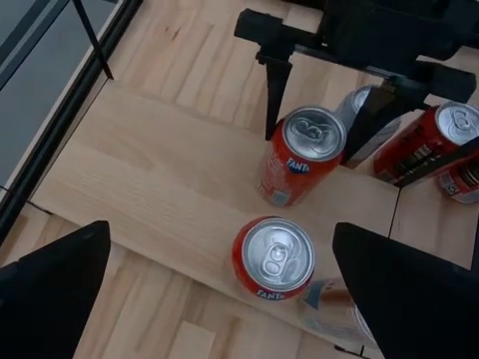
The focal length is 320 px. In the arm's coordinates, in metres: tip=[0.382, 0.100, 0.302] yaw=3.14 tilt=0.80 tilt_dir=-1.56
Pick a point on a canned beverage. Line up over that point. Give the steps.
Canned beverage: at (271, 249)
Going straight down, the gripper lands at: (210, 309)
Error right in the image: about 0.044 m
Error up in the image: about 0.030 m
Image right, in the arm's axes = (cos(yaw), sin(yaw)) = (cos(3.14), sin(3.14)) = (-1.000, 0.002)
Image up, in the arm's axes = (-sin(yaw), cos(yaw)) = (-0.002, -1.000)
Move = error right * image right + error up * image up = 0.044 * (-1.000, 0.002) + 0.030 * (-0.002, -1.000) = (-0.044, -0.030) m
New position = tip + move = (0.382, 0.100) + (-0.044, -0.030) = (0.338, 0.070) m
Length of the move = sqrt((-0.044)^2 + (-0.030)^2) = 0.053 m
Lined up already (within 0.02 m)? 0.053 >= 0.02, so no
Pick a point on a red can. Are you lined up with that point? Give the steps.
Red can: at (451, 123)
Going straight down, the gripper lands at: (210, 309)
Error right in the image: about 0.250 m
Error up in the image: about 0.167 m
Image right, in the arm's axes = (cos(yaw), sin(yaw)) = (cos(3.14), sin(3.14)) = (-1.000, 0.002)
Image up, in the arm's axes = (-sin(yaw), cos(yaw)) = (-0.002, -1.000)
Move = error right * image right + error up * image up = 0.250 * (-1.000, 0.002) + 0.167 * (-0.002, -1.000) = (-0.250, -0.167) m
New position = tip + move = (0.382, 0.100) + (-0.250, -0.167) = (0.132, -0.067) m
Length of the move = sqrt((-0.250)^2 + (-0.167)^2) = 0.301 m
Lined up (within 0.02 m)? 0.301 >= 0.02, so no
